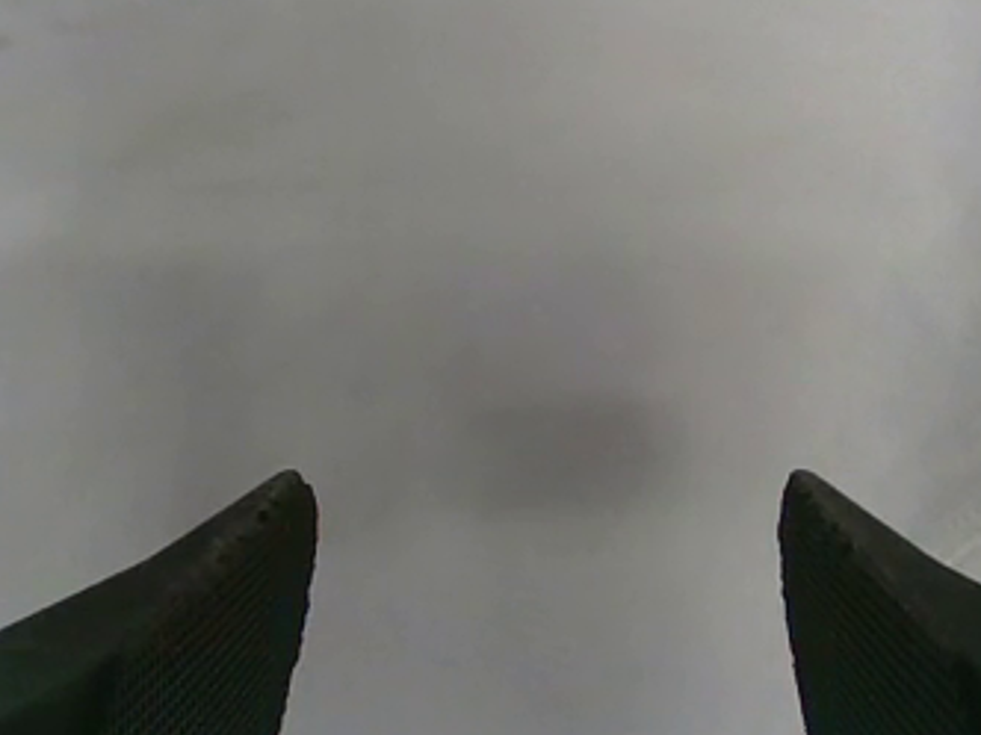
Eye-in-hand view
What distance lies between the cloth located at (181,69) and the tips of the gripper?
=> roughly 81 millimetres
